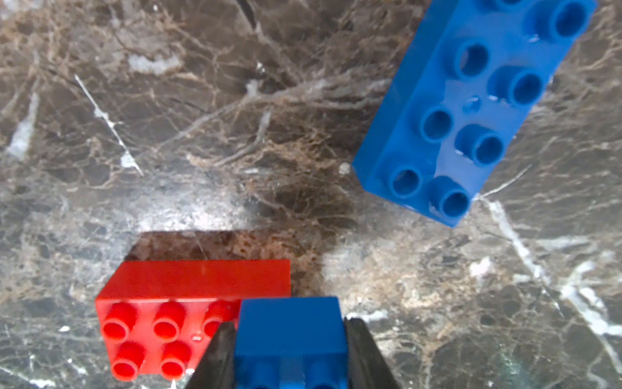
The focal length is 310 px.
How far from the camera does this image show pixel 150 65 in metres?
0.089

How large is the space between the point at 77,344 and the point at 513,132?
0.582ft

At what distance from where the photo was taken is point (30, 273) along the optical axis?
11.5cm

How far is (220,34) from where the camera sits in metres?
0.087

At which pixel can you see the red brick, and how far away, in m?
(185,289), 0.105 m

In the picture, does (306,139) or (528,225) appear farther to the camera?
(528,225)

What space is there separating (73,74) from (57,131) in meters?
0.019

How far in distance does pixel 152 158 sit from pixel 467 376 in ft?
0.533

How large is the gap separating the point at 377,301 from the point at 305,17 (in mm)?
104

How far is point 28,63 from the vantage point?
8.5cm

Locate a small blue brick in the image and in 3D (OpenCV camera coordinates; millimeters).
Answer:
[291,325], at (-6, 34, 92)

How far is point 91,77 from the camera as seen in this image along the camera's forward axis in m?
0.089

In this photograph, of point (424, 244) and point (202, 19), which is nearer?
point (202, 19)

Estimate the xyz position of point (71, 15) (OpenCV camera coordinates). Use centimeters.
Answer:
(-7.0, -4.9, 8.1)

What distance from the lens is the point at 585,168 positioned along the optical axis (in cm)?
11.5

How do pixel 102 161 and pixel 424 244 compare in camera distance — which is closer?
pixel 102 161

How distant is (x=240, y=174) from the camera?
10.6 cm

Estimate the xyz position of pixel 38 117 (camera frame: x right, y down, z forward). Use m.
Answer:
(-0.088, -0.023, 0.092)

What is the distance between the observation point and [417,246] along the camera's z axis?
0.406 ft
